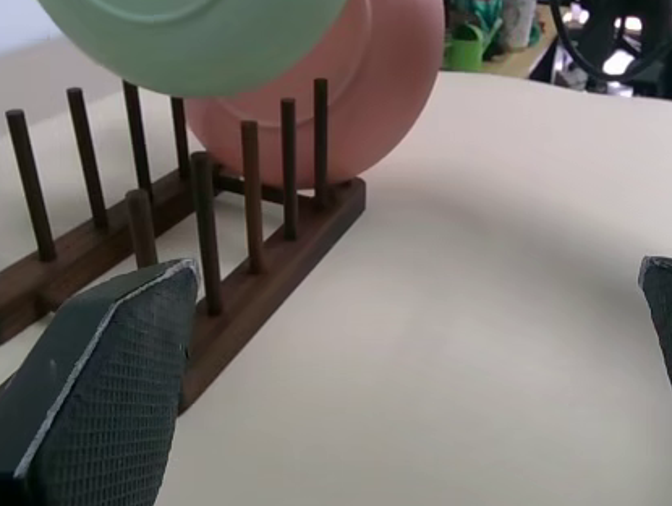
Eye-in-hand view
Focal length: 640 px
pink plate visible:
Yes
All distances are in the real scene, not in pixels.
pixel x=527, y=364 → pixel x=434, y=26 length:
19.0 cm
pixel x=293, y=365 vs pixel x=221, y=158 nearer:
Pixel x=293, y=365
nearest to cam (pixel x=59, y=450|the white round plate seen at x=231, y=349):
No white round plate in view
